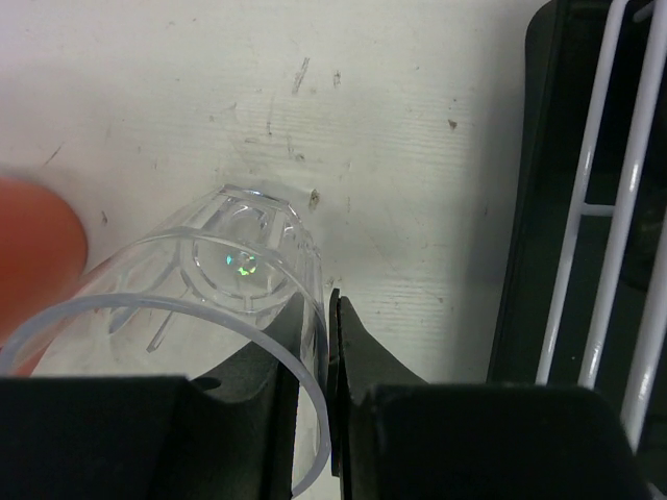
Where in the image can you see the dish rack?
[598, 208]

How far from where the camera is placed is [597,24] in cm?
13.3

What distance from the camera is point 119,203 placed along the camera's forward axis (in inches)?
7.90

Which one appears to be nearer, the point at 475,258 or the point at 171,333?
the point at 475,258

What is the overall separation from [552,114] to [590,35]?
26 millimetres

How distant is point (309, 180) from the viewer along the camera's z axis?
191 mm

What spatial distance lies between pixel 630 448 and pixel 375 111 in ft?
0.554

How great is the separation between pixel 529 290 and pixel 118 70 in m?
0.203

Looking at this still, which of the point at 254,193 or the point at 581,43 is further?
the point at 254,193

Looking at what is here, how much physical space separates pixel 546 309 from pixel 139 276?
0.190 meters

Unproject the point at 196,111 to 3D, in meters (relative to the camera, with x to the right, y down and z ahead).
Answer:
(-0.066, -0.065, 0.186)

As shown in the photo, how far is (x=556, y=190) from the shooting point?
0.481ft

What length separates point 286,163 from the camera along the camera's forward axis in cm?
18.9

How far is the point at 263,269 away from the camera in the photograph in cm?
19.8

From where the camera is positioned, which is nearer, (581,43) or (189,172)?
(581,43)

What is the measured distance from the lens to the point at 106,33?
0.180 m

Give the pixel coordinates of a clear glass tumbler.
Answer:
(240, 271)

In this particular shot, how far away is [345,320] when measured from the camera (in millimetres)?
113

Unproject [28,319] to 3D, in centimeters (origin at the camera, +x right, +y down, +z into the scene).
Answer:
(-12.9, 2.7, 16.7)
